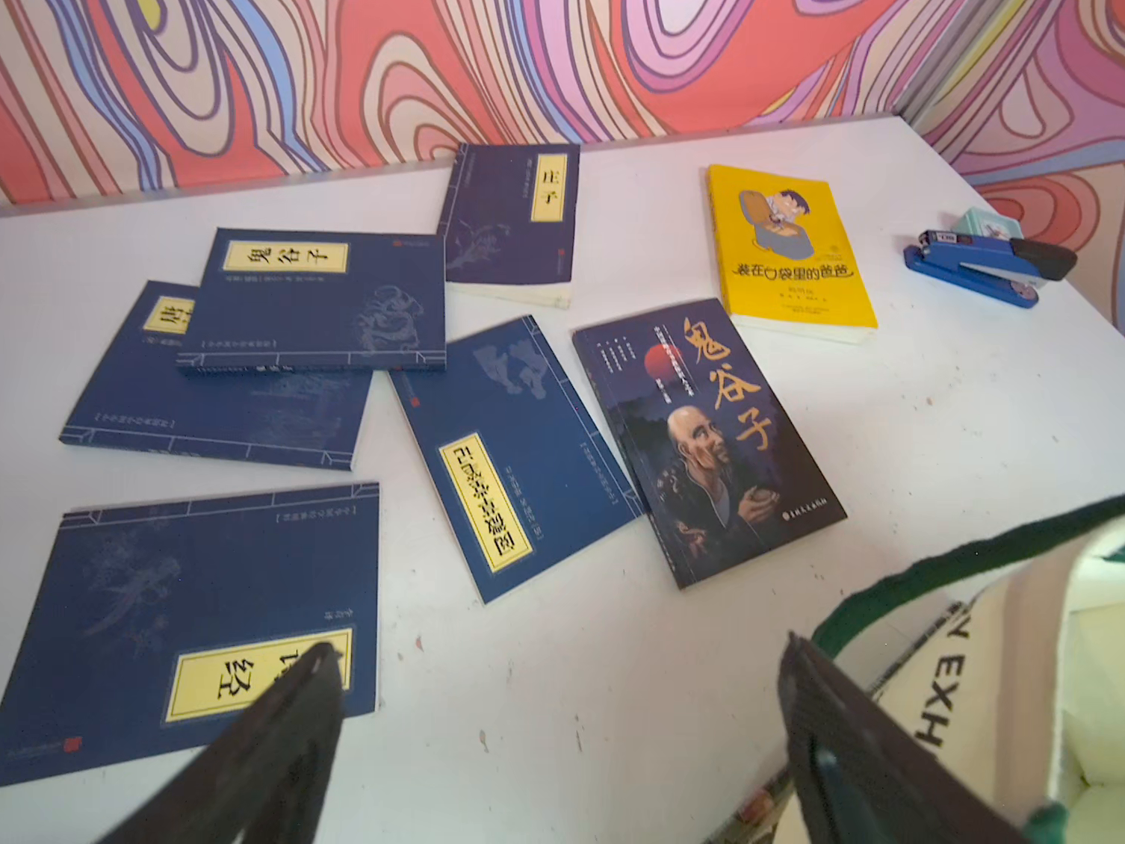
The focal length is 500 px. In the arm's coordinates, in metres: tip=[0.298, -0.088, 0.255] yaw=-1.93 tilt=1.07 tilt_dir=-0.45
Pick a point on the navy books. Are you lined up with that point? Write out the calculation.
Navy books: at (503, 446)
Spot straight below the gripper: (486, 724)
Gap right in the picture ≈ 0.000 m
Gap up in the picture ≈ 0.165 m
Picture right, in the arm's axes = (cos(yaw), sin(yaw)) = (cos(-1.93), sin(-1.93)) = (-0.352, -0.936)
Picture up, in the arm's axes = (-sin(yaw), cos(yaw)) = (0.936, -0.352)
Move = gap right × picture right + gap up × picture up = 0.000 × (-0.352, -0.936) + 0.165 × (0.936, -0.352) = (0.154, -0.058) m
Goal = tip + move = (0.298, -0.088) + (0.154, -0.058) = (0.452, -0.146) m
Length of the move = √(0.154² + (-0.058)²) = 0.165 m
Lined up (within 0.02 m)? 0.165 ≥ 0.02, so no
